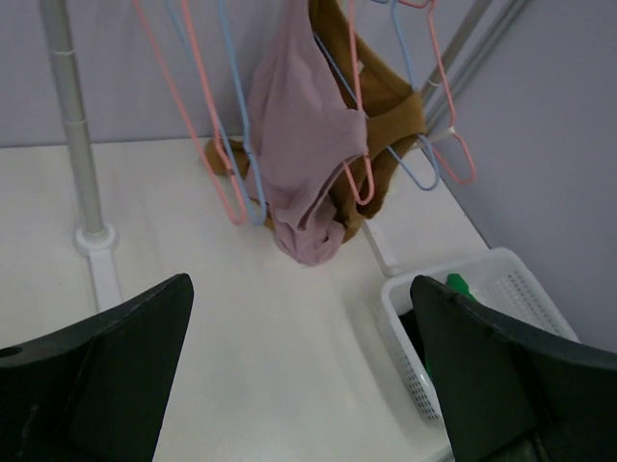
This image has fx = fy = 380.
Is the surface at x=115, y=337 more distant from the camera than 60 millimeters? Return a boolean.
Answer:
True
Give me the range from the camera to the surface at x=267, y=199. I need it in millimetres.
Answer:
697 millimeters.
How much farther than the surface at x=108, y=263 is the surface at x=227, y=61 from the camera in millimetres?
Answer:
95 millimeters.
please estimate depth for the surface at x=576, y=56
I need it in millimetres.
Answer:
721 millimeters.
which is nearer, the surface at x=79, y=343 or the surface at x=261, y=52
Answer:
The surface at x=79, y=343.
